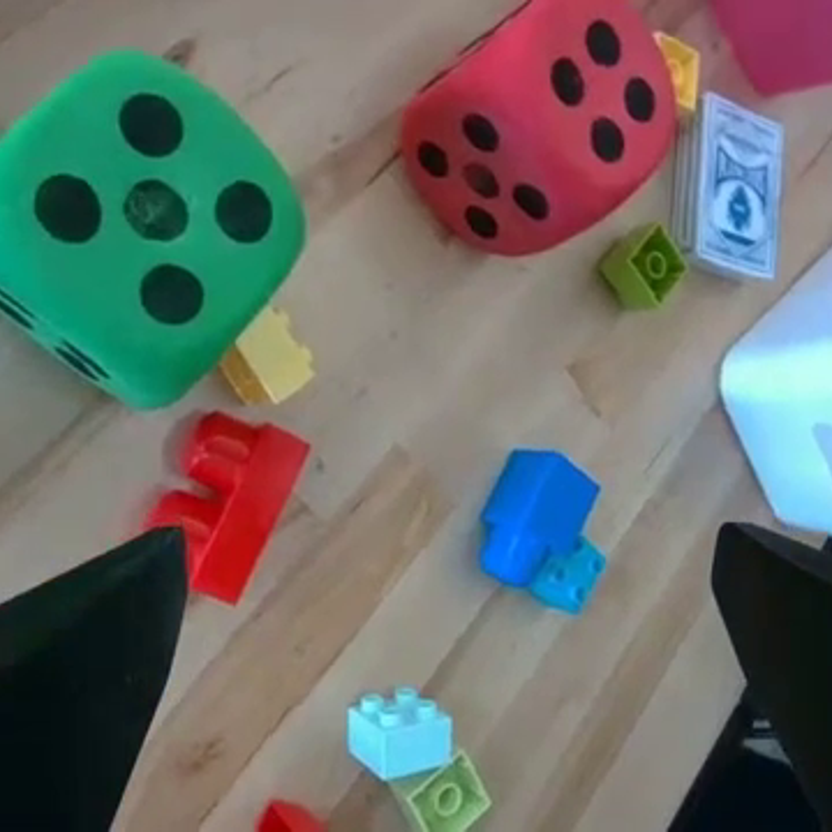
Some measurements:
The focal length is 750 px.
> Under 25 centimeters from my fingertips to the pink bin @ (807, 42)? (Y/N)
N.
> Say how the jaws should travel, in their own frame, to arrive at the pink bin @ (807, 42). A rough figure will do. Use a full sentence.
The fingertips will meet the pink bin @ (807, 42) after a gripper-frame move of 22 centimeters right, 11 centimeters up and 35 centimeters forward.
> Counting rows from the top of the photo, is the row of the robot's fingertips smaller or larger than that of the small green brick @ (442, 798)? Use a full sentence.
The row number is smaller for the robot's fingertips.
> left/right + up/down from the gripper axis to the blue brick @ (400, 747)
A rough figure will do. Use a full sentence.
To center the blue brick @ (400, 747) on the tool axis, the gripper moves 1 centimeter left and 17 centimeters down.
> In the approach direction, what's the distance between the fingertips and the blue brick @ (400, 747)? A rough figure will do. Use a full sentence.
Projected onto the approach axis, the distance from the fingertips to the blue brick @ (400, 747) comes to 14 centimeters.
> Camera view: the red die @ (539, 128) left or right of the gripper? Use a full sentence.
With respect to the fingers, the red die @ (539, 128) is located on the right.
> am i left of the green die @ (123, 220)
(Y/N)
N.
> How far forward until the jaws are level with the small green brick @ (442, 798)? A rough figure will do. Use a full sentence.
The along-axis distance from the fingertips to the small green brick @ (442, 798) works out to 15 centimeters.
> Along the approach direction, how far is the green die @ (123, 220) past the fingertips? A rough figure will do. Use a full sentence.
To be level with the green die @ (123, 220), the gripper must still advance 11 centimeters.
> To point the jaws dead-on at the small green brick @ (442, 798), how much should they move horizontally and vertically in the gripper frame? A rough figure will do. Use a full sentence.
Aligning the claw with the small green brick @ (442, 798) in the end effector's frame takes 1 centimeter to the right and 20 centimeters down.
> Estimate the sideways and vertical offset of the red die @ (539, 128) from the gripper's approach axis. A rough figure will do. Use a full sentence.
The alignment correction needed for the red die @ (539, 128) in the end effector's frame is 4 centimeters right and 6 centimeters up.
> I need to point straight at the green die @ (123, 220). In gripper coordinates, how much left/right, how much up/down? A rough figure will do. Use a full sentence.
The sideways and vertical offset from the gripper's axis to the green die @ (123, 220) is 8 centimeters left and 4 centimeters up.
